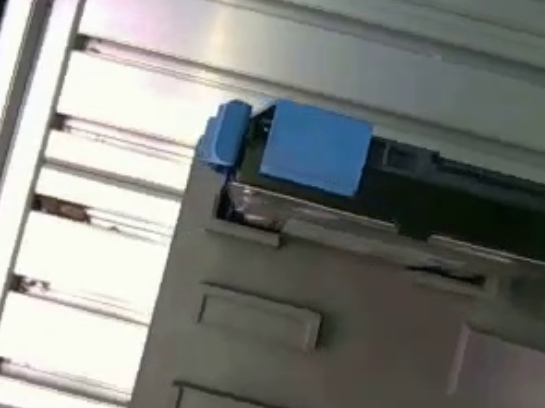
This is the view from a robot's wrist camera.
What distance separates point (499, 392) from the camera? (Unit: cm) roughly 27.9 centimeters
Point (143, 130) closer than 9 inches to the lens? no
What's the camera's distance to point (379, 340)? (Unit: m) roughly 0.339 meters
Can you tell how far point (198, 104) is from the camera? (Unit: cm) roughly 35.5 centimeters
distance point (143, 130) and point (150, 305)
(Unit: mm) roughly 84 millimeters
